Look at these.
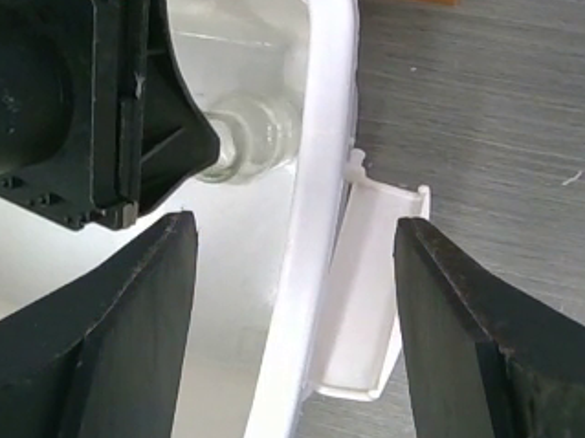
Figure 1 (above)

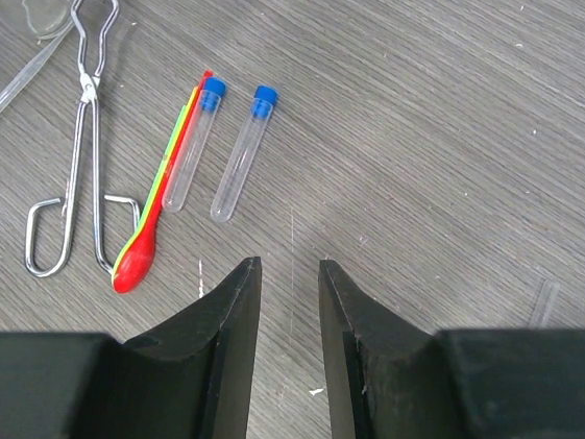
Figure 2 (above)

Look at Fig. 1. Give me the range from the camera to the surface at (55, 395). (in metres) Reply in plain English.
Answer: I'd estimate 0.070 m.
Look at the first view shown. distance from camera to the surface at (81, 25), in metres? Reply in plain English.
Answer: About 0.221 m.
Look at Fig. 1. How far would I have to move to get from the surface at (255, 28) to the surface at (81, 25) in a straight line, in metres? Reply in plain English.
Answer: Around 0.169 m.
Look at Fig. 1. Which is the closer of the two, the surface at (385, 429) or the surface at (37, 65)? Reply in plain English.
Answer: The surface at (37, 65) is in front.
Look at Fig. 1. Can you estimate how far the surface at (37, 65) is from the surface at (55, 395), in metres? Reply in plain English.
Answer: That's roughly 0.168 m.
